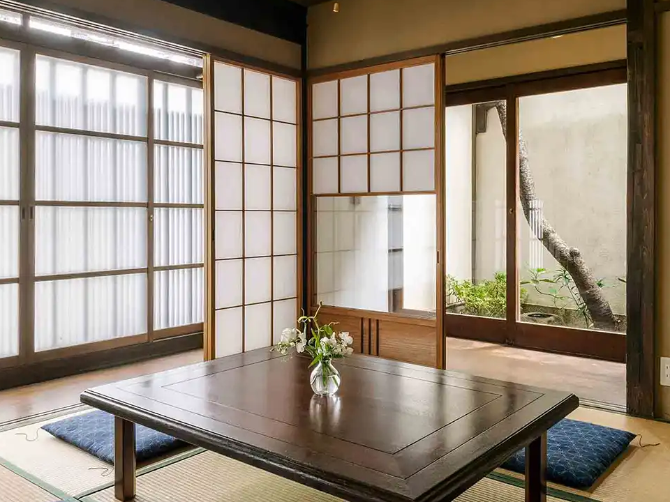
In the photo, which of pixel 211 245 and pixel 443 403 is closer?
pixel 443 403

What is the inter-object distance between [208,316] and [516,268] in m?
3.12

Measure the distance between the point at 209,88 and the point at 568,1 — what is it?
2.31 metres

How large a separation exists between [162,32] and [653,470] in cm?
366

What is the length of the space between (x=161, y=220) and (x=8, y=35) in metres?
1.83

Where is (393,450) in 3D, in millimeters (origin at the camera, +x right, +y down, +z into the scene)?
(176, 596, 1910)

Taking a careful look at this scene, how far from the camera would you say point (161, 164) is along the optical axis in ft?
19.0

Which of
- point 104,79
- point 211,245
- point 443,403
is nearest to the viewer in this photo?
point 443,403

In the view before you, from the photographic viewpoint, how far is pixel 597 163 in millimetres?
5940

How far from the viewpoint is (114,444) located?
262 centimetres

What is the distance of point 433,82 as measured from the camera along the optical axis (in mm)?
4448

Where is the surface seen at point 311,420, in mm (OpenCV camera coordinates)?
(-78, 579, 2181)

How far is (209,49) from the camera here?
442 centimetres

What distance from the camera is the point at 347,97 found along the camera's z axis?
194 inches

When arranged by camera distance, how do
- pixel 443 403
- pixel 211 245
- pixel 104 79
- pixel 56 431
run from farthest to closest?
pixel 104 79, pixel 211 245, pixel 56 431, pixel 443 403

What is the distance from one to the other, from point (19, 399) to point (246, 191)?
205 cm

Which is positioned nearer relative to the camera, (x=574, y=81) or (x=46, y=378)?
(x=46, y=378)

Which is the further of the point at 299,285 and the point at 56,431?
the point at 299,285

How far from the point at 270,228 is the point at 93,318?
164 cm

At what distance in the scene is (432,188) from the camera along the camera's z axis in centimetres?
446

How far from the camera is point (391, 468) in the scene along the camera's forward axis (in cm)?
178

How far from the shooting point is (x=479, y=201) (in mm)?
6669

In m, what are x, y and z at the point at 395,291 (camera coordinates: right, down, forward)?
(0.45, 0.30, 4.79)
